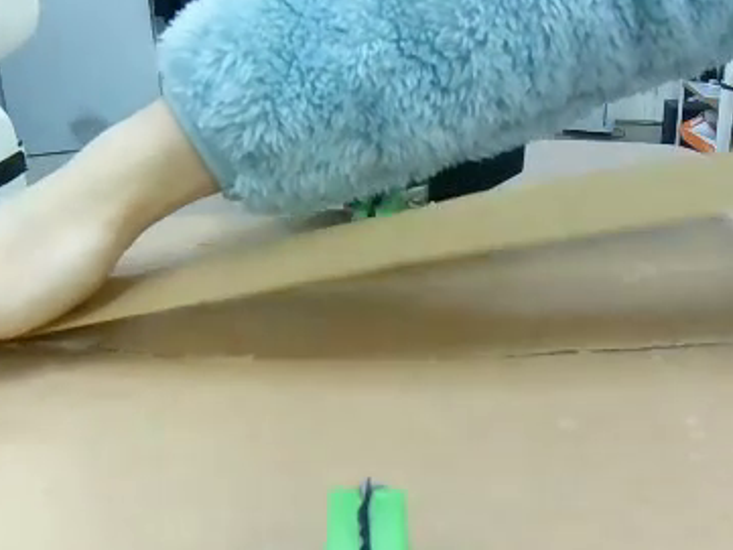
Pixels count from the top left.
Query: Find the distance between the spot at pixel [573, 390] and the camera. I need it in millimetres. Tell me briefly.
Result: Maybe 210 millimetres.
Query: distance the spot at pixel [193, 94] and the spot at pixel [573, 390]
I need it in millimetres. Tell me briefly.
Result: Roughly 150 millimetres.
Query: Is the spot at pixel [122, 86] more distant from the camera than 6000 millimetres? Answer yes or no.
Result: no
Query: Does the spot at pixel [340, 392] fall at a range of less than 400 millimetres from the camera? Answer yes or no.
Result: yes
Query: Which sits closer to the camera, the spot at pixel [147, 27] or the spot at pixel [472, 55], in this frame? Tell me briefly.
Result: Pretty sure it's the spot at pixel [472, 55].
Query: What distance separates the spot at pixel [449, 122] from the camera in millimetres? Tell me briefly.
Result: Estimated at 231 millimetres.
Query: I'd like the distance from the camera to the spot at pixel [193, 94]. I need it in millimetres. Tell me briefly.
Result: Approximately 225 millimetres.
